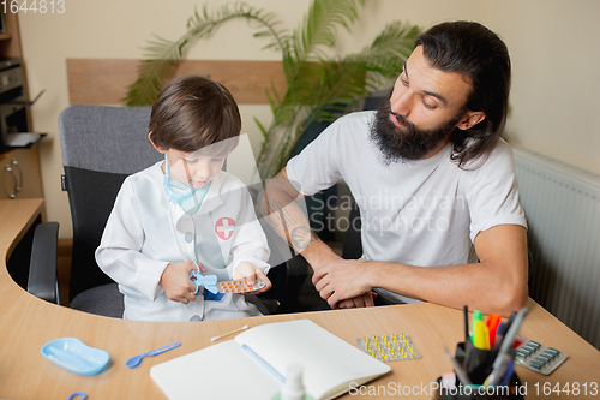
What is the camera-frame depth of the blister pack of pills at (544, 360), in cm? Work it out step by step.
Opposite edges: (517, 347), (561, 364)
Actual span across the view ≈ 8.2 cm
Span in pixels = √((561 − 517)² + (364 − 347)²) = 47 px
Focal length ≈ 460 px
Distance = focal length × actual span ÷ span in pixels = 460 × 8.2 ÷ 47 = 80.3 cm
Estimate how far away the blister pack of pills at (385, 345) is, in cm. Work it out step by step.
Opposite edges: (356, 339), (421, 357)
Actual span across the view ≈ 11.8 cm
Span in pixels = √((421 − 356)² + (357 − 339)²) = 67 px
Distance = focal length × actual span ÷ span in pixels = 460 × 11.8 ÷ 67 = 81.0 cm
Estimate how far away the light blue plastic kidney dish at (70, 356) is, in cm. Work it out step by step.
Opposite edges: (46, 343), (104, 368)
Actual span across the view ≈ 10.2 cm
Span in pixels = √((104 − 46)² + (368 − 343)²) = 63 px
Distance = focal length × actual span ÷ span in pixels = 460 × 10.2 ÷ 63 = 74.5 cm
